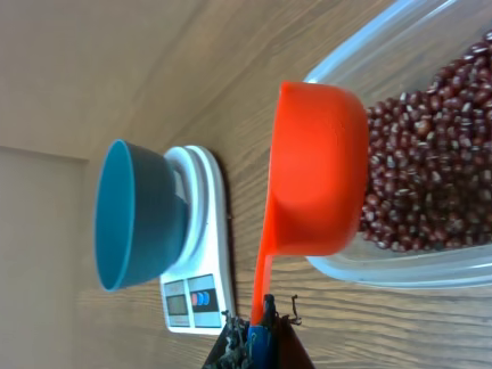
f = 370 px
Operator: Shift needed to aim at the scoop at (319,149), excluding any forward motion?
A. 1.5 centimetres right, 4.0 centimetres down
B. 1.5 centimetres right, 4.0 centimetres up
Robot: B.
Operator: Quick check: the white scale at (197,295) or the light-blue bowl at (141,212), which is closer to the claw?
A. the white scale
B. the light-blue bowl
Robot: B.
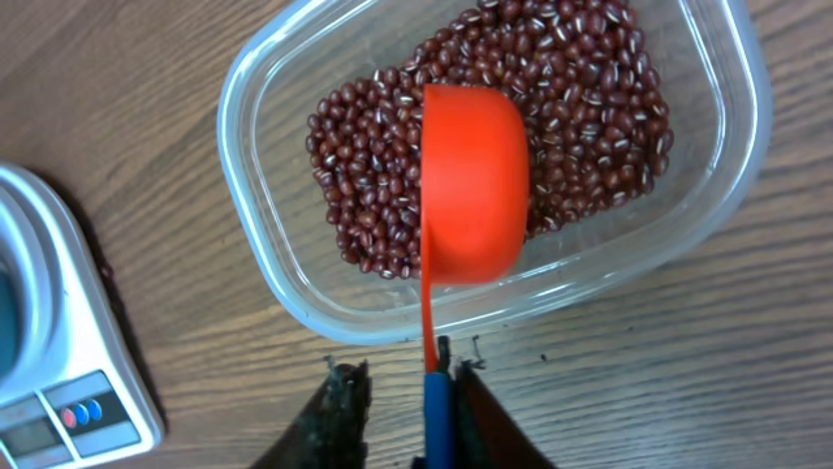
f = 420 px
Operator: Shift needed to aim at the white scale at (80,416), excluding any forward motion?
A. 22.6 centimetres right, 15.9 centimetres up
B. 22.6 centimetres left, 15.9 centimetres up
C. 22.6 centimetres right, 15.9 centimetres down
D. 22.6 centimetres left, 15.9 centimetres down
Robot: D.
